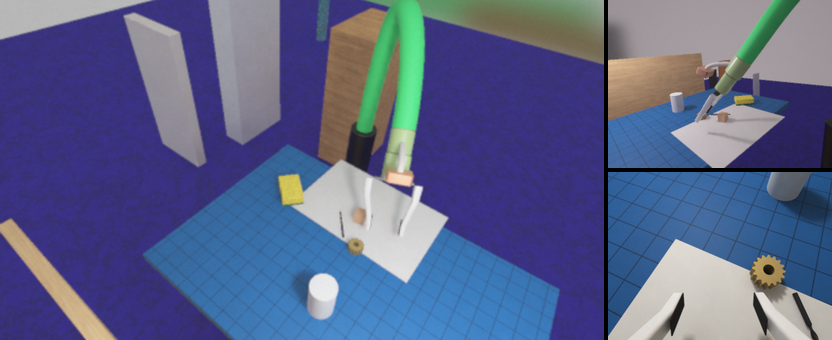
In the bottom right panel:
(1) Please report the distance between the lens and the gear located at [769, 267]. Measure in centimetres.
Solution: 18.6 centimetres
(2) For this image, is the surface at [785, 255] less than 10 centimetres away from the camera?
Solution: no
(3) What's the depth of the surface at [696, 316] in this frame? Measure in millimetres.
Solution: 175 millimetres
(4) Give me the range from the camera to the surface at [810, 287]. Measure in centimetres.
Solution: 18.9 centimetres
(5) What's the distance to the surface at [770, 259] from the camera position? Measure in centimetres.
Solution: 18.2 centimetres
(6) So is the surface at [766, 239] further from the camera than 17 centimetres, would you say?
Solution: yes
